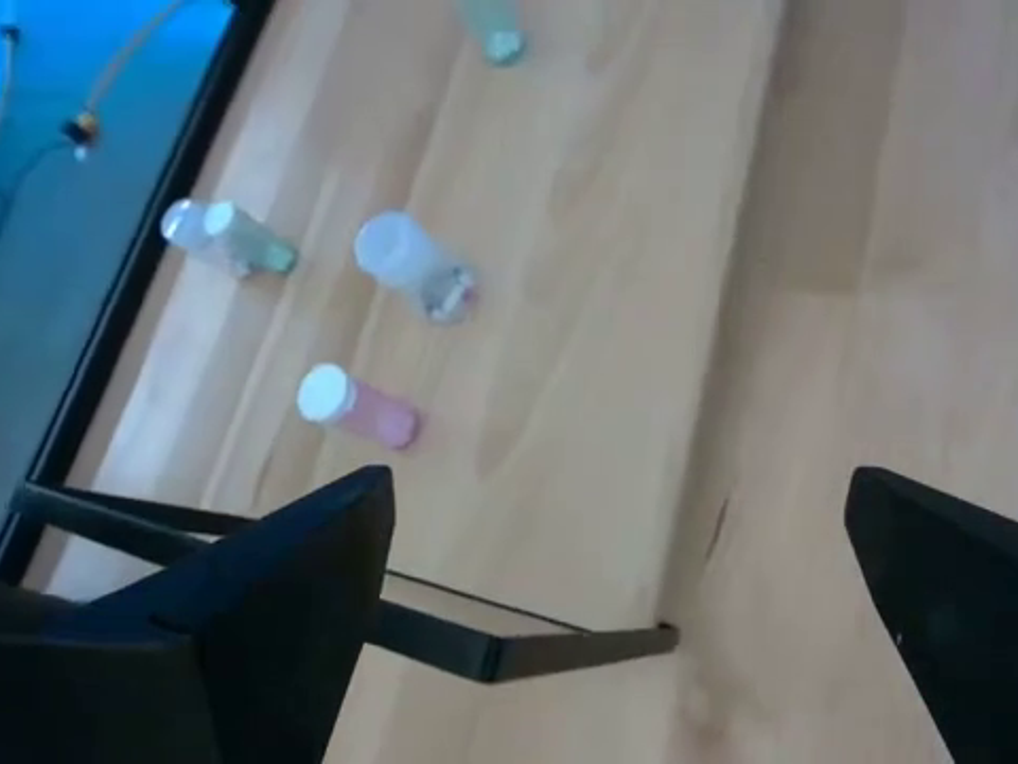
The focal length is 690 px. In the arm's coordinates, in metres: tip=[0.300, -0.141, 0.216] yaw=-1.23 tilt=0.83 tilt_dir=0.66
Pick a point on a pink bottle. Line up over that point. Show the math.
Pink bottle: at (359, 404)
Spot straight below the gripper: (745, 633)
Error right in the picture ≈ -0.151 m
Error up in the picture ≈ 0.094 m
Picture right, in the arm's axes = (cos(yaw), sin(yaw)) = (cos(-1.23), sin(-1.23)) = (0.334, -0.942)
Picture up, in the arm's axes = (-sin(yaw), cos(yaw)) = (0.942, 0.334)
Move = error right * picture right + error up * picture up = -0.151 * (0.334, -0.942) + 0.094 * (0.942, 0.334) = (0.038, 0.174) m
Target = tip + move = (0.300, -0.141) + (0.038, 0.174) = (0.338, 0.033) m
Distance to move = sqrt(0.038^2 + 0.174^2) = 0.178 m
Already lined up (within 0.02 m)? 0.178 >= 0.02, so no
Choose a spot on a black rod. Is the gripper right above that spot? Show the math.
Black rod: at (420, 616)
Spot straight below the gripper: (745, 633)
Error right in the picture ≈ -0.064 m
Error up in the picture ≈ -0.009 m, after correcting for the viewing angle (in raw pixels, the point is above the landing spot)
Picture right, in the arm's axes = (cos(yaw), sin(yaw)) = (cos(-1.23), sin(-1.23)) = (0.334, -0.942)
Picture up, in the arm's axes = (-sin(yaw), cos(yaw)) = (0.942, 0.334)
Move = error right * picture right + error up * picture up = -0.064 * (0.334, -0.942) + (-0.009) * (0.942, 0.334) = (-0.030, 0.057) m
Target = tip + move = (0.300, -0.141) + (-0.030, 0.057) = (0.270, -0.084) m
Distance to move = sqrt((-0.030)^2 + 0.057^2) = 0.064 m
Lined up (within 0.02 m)? 0.064 >= 0.02, so no
